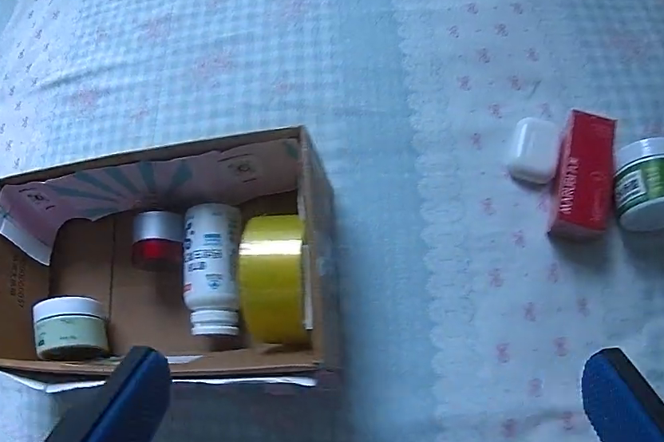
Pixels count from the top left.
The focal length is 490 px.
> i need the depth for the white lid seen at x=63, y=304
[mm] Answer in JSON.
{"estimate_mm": 354}
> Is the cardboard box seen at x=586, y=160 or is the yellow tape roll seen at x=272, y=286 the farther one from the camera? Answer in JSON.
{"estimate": "cardboard box"}
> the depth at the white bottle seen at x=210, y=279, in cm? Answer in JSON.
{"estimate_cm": 37}
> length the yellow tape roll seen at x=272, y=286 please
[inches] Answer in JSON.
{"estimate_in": 3}
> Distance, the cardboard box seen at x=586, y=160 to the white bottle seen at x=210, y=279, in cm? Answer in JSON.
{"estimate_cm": 31}
